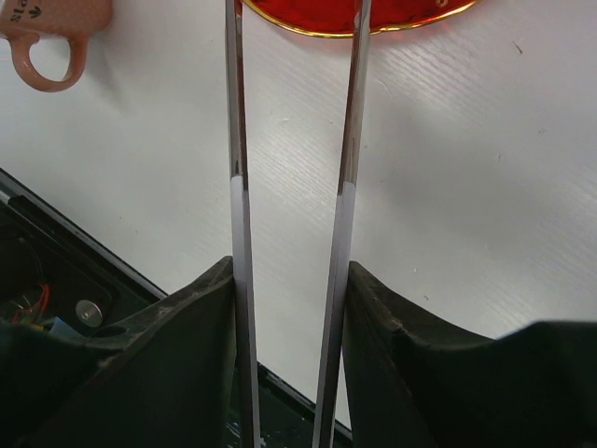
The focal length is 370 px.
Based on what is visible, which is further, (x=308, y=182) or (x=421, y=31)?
(x=308, y=182)

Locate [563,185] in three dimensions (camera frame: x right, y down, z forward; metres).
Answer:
(0.164, -0.022, 0.222)

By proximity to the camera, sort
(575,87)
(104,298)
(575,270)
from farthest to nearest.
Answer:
1. (104,298)
2. (575,270)
3. (575,87)

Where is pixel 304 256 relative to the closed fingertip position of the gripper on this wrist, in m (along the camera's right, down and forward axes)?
(0.009, 0.008, 0.133)

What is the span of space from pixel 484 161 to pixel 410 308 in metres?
0.175

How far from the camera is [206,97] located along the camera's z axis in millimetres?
264

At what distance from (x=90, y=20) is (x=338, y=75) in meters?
0.171

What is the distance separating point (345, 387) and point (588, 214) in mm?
219

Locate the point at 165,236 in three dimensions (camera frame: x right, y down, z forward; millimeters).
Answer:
(-111, 13, 310)

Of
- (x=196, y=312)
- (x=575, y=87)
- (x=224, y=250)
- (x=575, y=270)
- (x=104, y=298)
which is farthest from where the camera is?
(x=104, y=298)

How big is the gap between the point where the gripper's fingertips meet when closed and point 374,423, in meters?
0.071

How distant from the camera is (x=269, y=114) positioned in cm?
25.6

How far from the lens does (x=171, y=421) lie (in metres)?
0.070

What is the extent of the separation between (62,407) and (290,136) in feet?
0.759

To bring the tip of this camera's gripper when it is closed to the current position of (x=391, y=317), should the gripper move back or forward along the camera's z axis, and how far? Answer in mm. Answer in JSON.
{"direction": "back", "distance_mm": 65}

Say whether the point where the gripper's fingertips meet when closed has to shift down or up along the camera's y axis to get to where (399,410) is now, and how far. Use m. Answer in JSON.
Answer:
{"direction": "down", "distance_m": 0.017}

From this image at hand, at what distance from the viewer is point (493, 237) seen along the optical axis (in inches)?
9.54

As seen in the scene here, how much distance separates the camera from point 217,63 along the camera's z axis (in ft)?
0.835

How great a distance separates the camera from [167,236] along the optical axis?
1.015ft

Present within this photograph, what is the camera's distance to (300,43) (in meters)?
0.237

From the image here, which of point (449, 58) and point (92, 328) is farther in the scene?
point (92, 328)

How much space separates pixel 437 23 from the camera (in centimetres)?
21.4

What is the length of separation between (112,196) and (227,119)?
5.07 inches

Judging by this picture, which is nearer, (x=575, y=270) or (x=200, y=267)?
(x=575, y=270)

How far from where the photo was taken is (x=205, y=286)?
0.108 metres

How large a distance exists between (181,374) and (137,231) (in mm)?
269

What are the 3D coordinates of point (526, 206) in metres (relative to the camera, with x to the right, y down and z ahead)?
(0.147, -0.009, 0.231)
